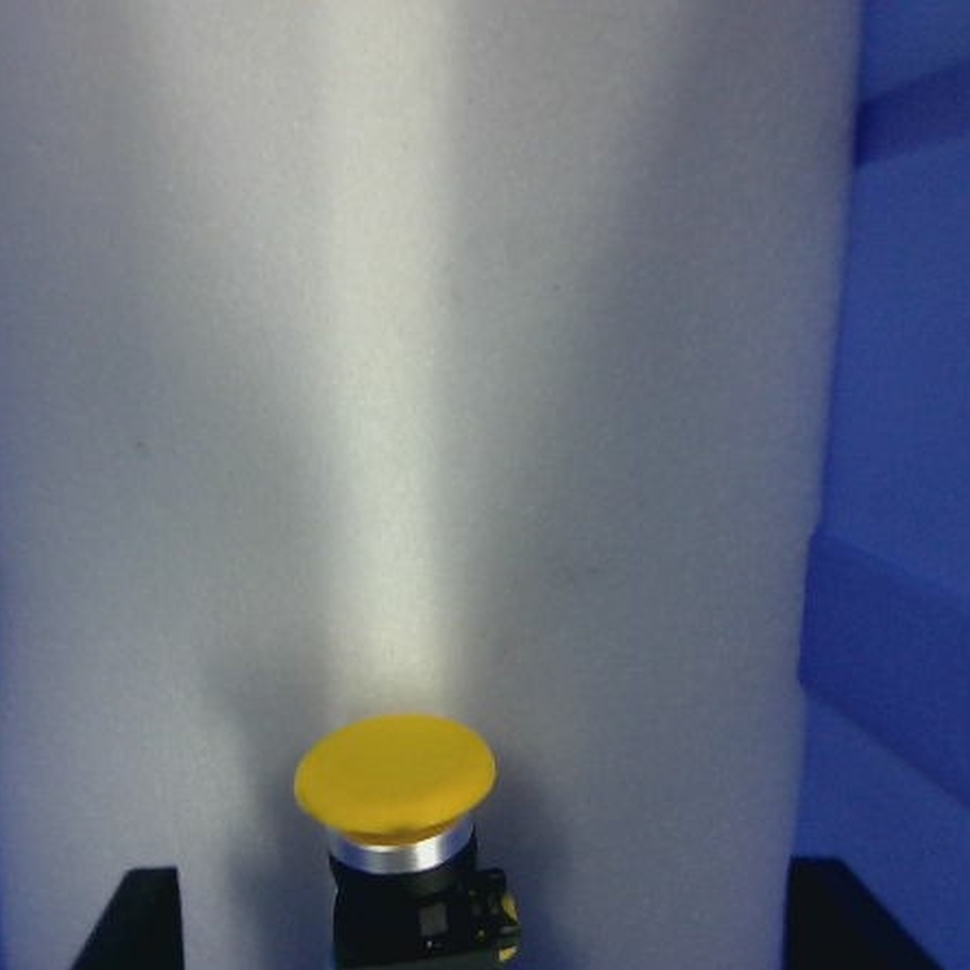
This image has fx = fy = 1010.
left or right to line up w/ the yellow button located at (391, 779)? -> Easy: left.
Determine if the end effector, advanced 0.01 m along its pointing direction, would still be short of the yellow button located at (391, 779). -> yes
